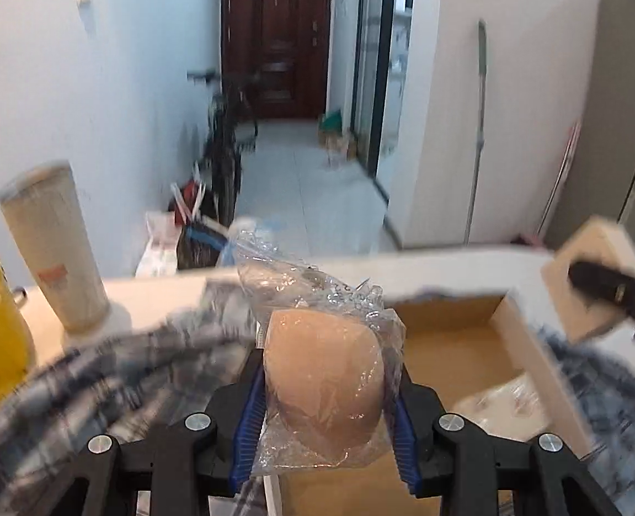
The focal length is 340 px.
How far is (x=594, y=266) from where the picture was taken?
127 mm

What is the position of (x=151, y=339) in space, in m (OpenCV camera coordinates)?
(-0.136, 0.065, 0.248)

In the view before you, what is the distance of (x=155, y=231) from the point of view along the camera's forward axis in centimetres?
144.9

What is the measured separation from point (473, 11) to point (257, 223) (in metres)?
1.363

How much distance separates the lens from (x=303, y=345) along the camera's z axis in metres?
0.105

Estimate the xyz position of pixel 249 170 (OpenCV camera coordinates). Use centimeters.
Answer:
(-53.3, -68.6, 257.3)

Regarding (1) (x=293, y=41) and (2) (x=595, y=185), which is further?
(1) (x=293, y=41)

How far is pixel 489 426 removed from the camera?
204mm

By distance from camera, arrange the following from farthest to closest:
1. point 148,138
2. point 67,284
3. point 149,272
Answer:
1. point 148,138
2. point 149,272
3. point 67,284

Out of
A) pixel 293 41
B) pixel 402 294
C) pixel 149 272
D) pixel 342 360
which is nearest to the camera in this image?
pixel 342 360

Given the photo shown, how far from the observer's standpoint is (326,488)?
195mm

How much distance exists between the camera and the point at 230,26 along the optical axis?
3.028 m

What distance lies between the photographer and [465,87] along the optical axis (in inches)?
46.93

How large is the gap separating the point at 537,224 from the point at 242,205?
180.0 centimetres

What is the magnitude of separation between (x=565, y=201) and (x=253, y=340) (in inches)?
75.61

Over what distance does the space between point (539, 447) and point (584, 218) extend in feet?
6.240

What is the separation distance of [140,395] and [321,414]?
0.655 feet

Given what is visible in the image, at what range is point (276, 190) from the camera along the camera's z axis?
2302mm

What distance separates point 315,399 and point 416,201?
1492mm

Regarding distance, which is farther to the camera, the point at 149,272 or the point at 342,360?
the point at 149,272

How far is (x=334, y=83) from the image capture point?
10.904 ft

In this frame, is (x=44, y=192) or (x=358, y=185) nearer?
(x=44, y=192)

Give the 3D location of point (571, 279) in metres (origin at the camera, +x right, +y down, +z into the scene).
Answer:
(0.136, 0.010, 0.144)
